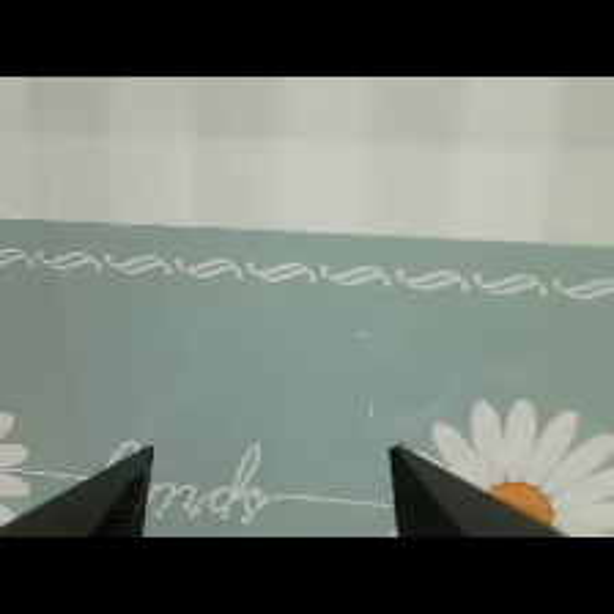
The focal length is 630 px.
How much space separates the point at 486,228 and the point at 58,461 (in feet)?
0.82

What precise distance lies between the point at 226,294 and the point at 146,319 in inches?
1.70

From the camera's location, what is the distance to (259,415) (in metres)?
0.32

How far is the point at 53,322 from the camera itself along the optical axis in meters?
0.32

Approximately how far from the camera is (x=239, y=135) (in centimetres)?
28.9

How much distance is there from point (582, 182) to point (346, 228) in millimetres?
104

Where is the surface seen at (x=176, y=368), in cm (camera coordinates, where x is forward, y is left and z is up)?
(32.1, 4.6, -1.4)

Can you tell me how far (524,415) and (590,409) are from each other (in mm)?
29

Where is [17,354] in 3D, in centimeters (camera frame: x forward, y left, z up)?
(33.1, 13.1, -0.7)

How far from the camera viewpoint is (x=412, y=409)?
1.013 feet

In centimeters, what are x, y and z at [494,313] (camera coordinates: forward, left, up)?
(29.3, -10.7, 1.3)

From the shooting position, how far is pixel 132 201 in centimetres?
30.4

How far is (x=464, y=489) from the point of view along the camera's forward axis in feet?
0.52

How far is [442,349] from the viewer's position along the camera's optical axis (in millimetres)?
300

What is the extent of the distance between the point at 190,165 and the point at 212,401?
0.384 feet

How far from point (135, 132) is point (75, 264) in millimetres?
71

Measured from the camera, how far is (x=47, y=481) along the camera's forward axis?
347mm

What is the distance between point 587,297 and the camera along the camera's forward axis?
0.29 meters
